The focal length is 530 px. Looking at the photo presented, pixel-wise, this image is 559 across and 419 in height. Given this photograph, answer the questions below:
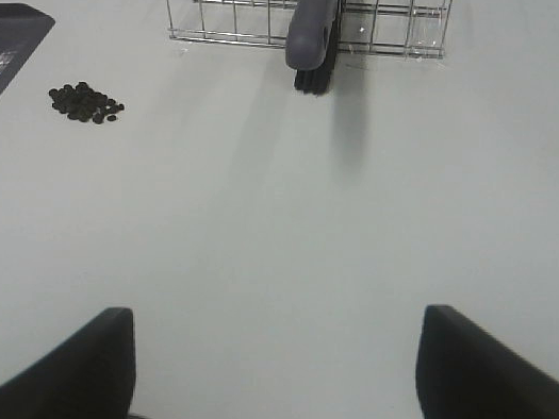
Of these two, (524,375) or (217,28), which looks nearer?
(524,375)

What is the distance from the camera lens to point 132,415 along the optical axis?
1.114 ft

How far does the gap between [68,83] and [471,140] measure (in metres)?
0.397

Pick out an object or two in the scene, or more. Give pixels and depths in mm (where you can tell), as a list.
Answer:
- wire rack (255,13)
- purple-grey brush (316,28): 360 mm

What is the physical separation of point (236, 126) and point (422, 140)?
0.171 meters

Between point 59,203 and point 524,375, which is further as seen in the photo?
point 59,203

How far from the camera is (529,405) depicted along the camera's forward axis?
0.257ft

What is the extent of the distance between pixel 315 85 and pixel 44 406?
48.5cm

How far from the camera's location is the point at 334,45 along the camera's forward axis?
56.0 centimetres

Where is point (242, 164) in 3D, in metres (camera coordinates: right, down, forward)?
(-0.033, -0.040, 0.469)

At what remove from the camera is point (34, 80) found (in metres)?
0.546

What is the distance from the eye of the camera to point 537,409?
0.077 meters

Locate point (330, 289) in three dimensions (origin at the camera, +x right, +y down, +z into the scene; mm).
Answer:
(37, 59, 390)

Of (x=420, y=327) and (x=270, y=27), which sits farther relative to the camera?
(x=270, y=27)

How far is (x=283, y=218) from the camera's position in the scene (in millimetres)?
431

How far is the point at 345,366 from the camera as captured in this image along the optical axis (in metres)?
0.355

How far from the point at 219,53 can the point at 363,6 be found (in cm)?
17.8

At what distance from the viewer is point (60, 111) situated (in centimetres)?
51.6
